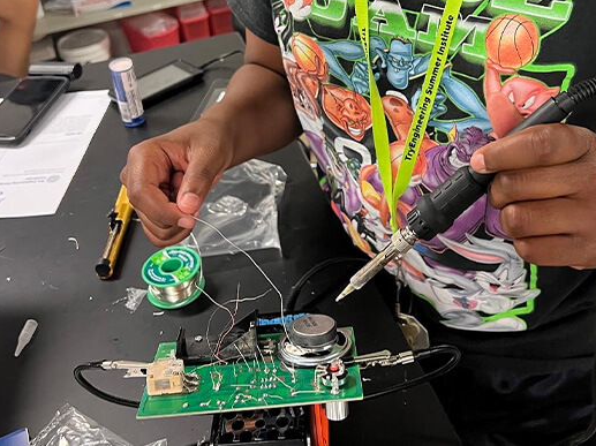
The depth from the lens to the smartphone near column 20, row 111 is 106 cm.
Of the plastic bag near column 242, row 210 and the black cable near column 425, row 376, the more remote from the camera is the plastic bag.
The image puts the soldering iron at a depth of 62 cm.
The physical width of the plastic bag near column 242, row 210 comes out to 11 cm.
